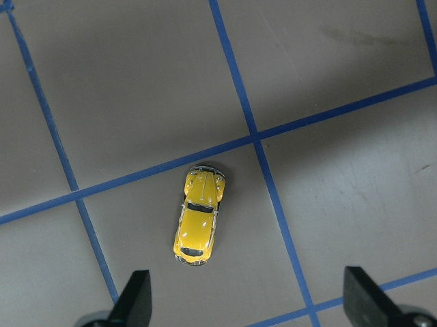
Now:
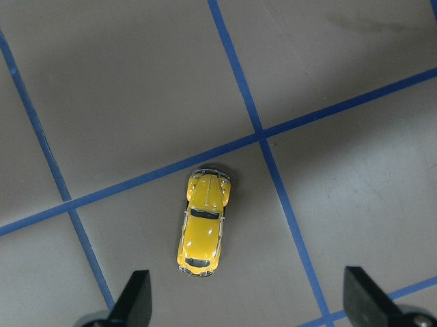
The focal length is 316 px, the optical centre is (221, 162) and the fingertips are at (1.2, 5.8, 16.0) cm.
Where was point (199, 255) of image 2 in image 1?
[193, 245]
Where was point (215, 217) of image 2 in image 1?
[209, 211]
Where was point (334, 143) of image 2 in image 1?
[322, 147]
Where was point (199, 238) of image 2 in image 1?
[194, 230]
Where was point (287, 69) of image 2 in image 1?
[282, 77]
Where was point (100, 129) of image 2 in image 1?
[107, 126]
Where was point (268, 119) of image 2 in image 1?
[262, 122]
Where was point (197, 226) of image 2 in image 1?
[193, 219]
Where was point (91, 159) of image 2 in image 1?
[98, 153]
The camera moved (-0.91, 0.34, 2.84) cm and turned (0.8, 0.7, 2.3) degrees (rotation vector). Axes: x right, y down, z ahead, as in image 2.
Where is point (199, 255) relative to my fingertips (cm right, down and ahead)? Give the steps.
In image 1: (193, 245)
Lens distortion: small
Corrected for the turn = (193, 245) rotated by (-0.8, -0.7, -2.3) degrees = (192, 251)
Parallax in x = 192 - 199 = -7 px, too small to triangulate
Depth by eye ~ 32.9 cm
Right of the camera = (x - centre x) * depth / focal length = (199 - 221) * 32.9 / 316 = -2.3 cm
Down from the camera = (y - centre y) * depth / focal length = (255 - 162) * 32.9 / 316 = 9.7 cm
From the fingertips = (right, down, depth) - fingertips = (-2.3, 9.7, 32.9) - (1.2, 5.8, 16.0) = (-3.5, 3.9, 16.9) cm
Would the fingertips close on that exact spot? no
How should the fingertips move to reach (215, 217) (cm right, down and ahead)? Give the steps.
In image 1: (209, 211)
Lens distortion: small
Corrected for the turn = (209, 211) rotated by (-0.8, -0.7, -2.3) degrees = (207, 216)
Parallax in x = 207 - 215 = -8 px, too small to triangulate
Depth by eye ~ 33.0 cm
Right of the camera = (x - centre x) * depth / focal length = (215 - 221) * 33.0 / 316 = -0.6 cm
Down from the camera = (y - centre y) * depth / focal length = (217 - 162) * 33.0 / 316 = 5.7 cm
From the fingertips = (right, down, depth) - fingertips = (-0.6, 5.7, 33.0) - (1.2, 5.8, 16.0) = (-1.8, -0.1, 17.0) cm
Would the fingertips close on that exact spot? no
